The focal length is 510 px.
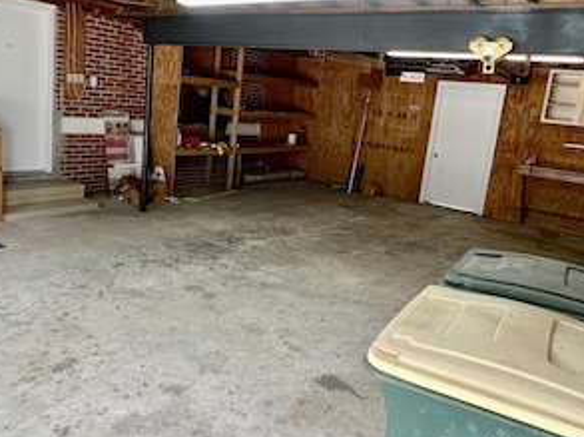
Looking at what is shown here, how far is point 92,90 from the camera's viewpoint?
20.7 feet

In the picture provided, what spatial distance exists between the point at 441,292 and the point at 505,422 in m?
0.58

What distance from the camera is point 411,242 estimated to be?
6103 millimetres

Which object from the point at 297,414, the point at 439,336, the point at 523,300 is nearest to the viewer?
the point at 439,336

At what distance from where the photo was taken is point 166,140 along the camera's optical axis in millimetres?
6741

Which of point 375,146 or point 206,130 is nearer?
point 206,130

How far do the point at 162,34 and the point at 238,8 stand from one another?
4.50 feet

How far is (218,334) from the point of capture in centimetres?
333

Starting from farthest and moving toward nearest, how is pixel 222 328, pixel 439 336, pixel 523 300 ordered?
pixel 222 328 > pixel 523 300 > pixel 439 336

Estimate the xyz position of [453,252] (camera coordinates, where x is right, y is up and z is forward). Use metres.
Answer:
(1.80, -0.37, 5.81)

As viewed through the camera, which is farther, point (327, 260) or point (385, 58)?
point (385, 58)

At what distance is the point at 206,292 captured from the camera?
400 cm

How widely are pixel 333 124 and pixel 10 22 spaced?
5.51 metres

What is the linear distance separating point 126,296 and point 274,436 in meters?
1.81

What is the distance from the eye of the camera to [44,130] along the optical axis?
605cm

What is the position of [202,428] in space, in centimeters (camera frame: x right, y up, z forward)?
(-43, -98, 241)

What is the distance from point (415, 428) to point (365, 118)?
809 cm

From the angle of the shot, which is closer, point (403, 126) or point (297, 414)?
point (297, 414)

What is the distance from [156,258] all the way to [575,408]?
13.1 feet

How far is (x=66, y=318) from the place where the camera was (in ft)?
10.8

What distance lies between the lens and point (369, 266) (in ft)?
16.7

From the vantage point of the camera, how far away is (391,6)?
12.6 ft

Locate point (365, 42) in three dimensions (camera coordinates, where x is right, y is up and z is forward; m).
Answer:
(0.58, 1.42, 4.07)
